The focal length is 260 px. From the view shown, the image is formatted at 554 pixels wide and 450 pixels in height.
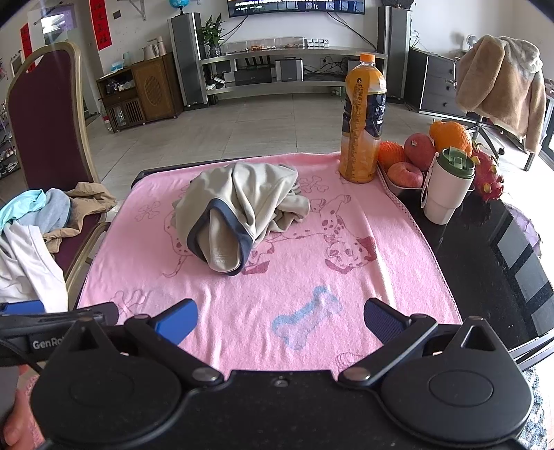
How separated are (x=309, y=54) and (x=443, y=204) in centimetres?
221.1

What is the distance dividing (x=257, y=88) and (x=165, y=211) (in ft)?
6.55

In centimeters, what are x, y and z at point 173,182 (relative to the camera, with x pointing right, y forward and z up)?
(-28.0, 61.5, 14.7)

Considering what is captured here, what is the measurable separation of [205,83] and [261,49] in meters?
0.59

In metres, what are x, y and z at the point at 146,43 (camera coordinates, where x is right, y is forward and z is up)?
(-1.307, 1.680, 1.892)

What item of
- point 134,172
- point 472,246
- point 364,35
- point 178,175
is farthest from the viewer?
point 364,35

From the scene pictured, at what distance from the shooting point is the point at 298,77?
6.332ft

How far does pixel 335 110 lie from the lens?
1897mm

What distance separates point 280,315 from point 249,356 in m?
0.08

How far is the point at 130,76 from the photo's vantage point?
1751 millimetres

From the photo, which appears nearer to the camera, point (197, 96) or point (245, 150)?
point (245, 150)

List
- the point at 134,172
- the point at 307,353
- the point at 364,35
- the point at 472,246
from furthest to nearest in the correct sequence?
the point at 364,35 > the point at 134,172 > the point at 472,246 > the point at 307,353

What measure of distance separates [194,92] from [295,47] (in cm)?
101.5

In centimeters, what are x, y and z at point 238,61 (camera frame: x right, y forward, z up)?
(-40.3, 193.6, 163.4)

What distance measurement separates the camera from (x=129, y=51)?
1722mm

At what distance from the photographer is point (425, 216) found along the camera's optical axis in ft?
1.61

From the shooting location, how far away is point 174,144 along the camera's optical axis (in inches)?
65.73

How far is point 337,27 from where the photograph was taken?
5.610 feet

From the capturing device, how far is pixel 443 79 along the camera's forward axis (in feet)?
5.28

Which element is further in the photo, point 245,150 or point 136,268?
point 245,150

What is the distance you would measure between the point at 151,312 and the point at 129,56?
2.71m

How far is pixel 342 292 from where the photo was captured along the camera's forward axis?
387 millimetres

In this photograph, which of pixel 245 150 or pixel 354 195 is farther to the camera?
pixel 245 150
